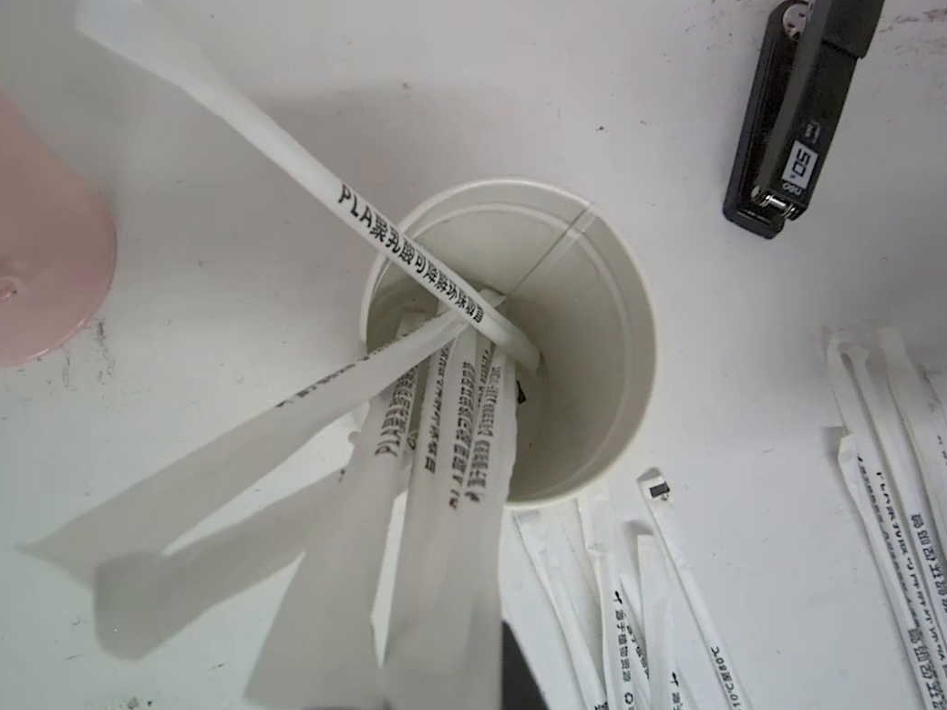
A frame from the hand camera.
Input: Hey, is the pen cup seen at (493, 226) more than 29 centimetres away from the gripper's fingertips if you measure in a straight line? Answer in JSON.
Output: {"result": false}
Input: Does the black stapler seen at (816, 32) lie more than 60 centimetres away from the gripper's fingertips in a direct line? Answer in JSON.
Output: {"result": false}
